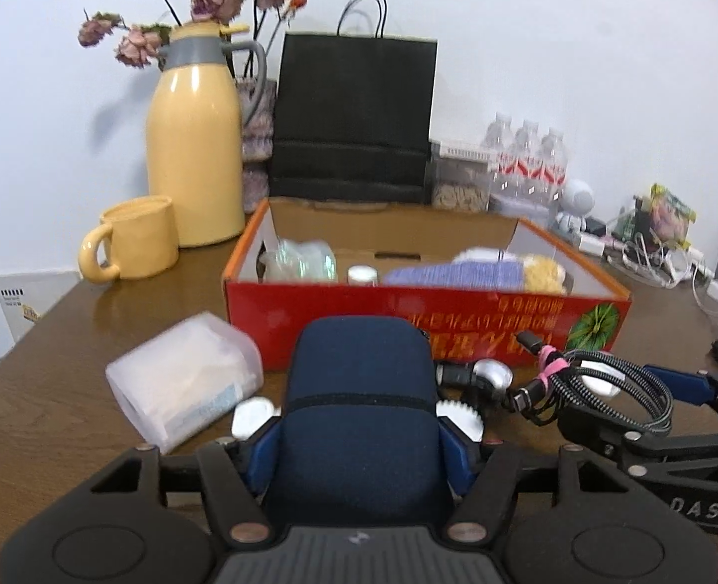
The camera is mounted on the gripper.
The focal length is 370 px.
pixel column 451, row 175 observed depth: 58.0 cm
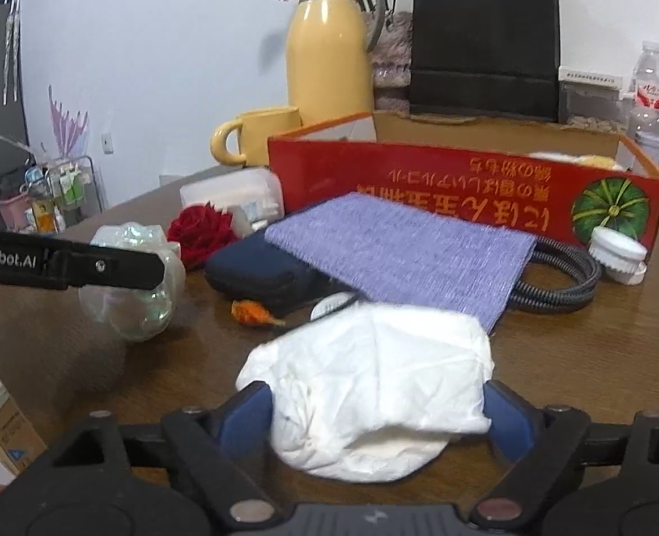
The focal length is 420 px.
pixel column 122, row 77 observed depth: 130.8 cm
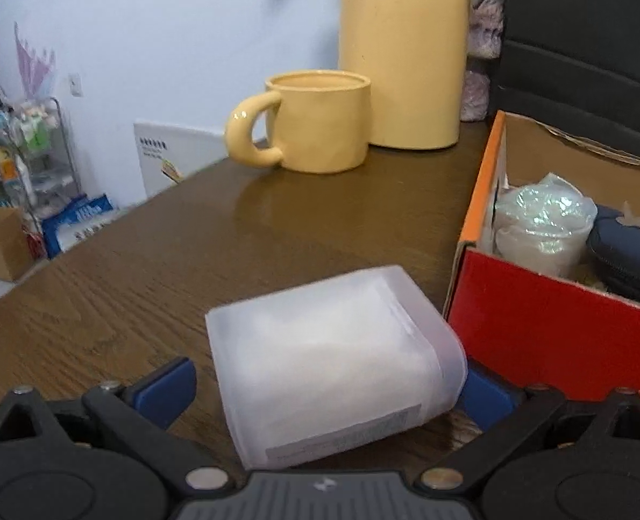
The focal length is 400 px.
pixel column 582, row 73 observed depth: 37.2 cm
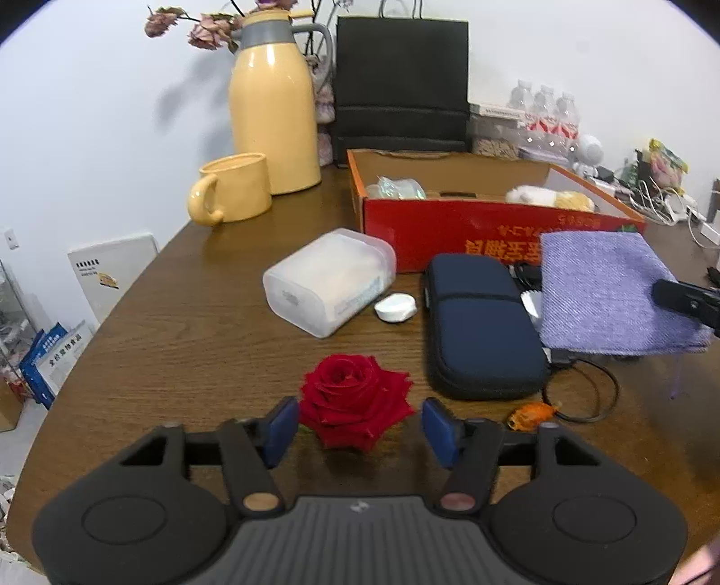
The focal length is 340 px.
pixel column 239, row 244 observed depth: 35.8 cm
